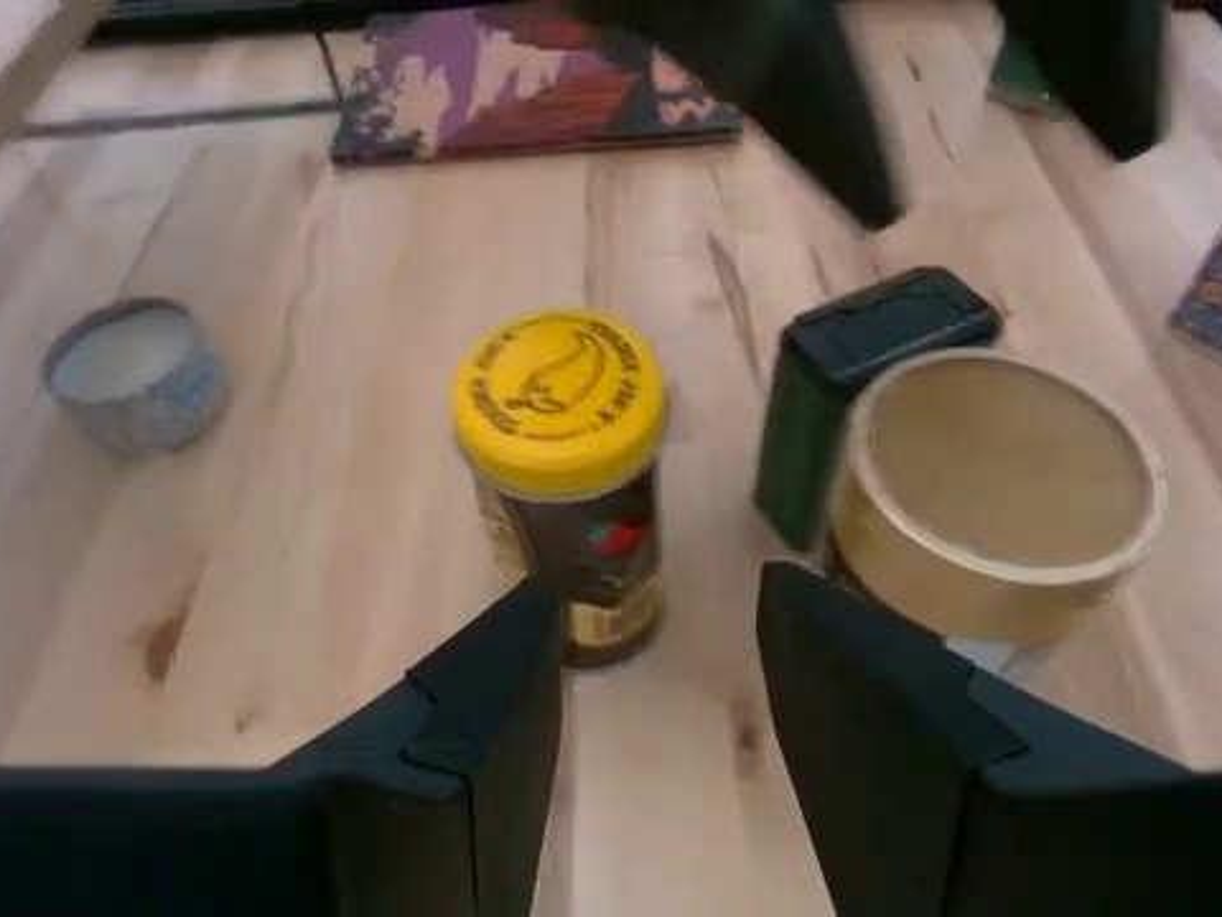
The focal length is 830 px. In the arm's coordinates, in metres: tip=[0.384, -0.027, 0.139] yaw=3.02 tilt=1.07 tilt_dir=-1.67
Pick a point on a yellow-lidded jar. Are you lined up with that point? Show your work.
Yellow-lidded jar: pixel (561, 472)
Spot straight below the gripper: (648, 894)
Error right in the image ≈ -0.018 m
Error up in the image ≈ 0.054 m
Image right, in the arm's axes = (cos(yaw), sin(yaw)) = (cos(3.02), sin(3.02)) = (-0.993, 0.121)
Image up, in the arm's axes = (-sin(yaw), cos(yaw)) = (-0.121, -0.993)
Move = error right × image right + error up × image up = -0.018 × (-0.993, 0.121) + 0.054 × (-0.121, -0.993) = (0.011, -0.056) m
Target = tip + move = (0.384, -0.027) + (0.011, -0.056) = (0.395, -0.083) m
Distance to move = √(0.011² + (-0.056)²) = 0.057 m
Lined up (within 0.02 m)? 0.057 ≥ 0.02, so no
